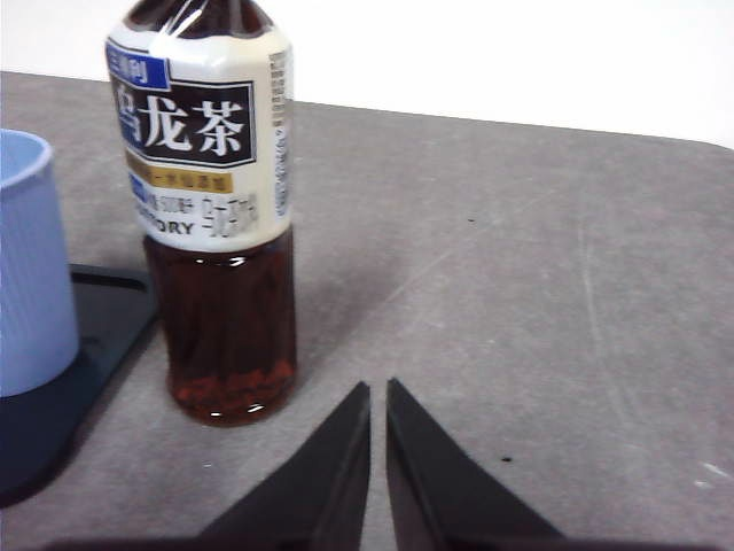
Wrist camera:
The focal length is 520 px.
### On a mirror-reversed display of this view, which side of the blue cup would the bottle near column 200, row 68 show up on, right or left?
Left

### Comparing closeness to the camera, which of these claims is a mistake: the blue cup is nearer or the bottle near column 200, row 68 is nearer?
The blue cup is nearer

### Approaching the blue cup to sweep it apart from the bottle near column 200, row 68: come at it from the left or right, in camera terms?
Right

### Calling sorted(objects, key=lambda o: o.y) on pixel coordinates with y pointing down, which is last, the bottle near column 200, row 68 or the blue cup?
The blue cup

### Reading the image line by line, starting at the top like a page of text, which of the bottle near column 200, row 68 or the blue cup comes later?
The blue cup

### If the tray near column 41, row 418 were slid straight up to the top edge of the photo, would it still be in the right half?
No

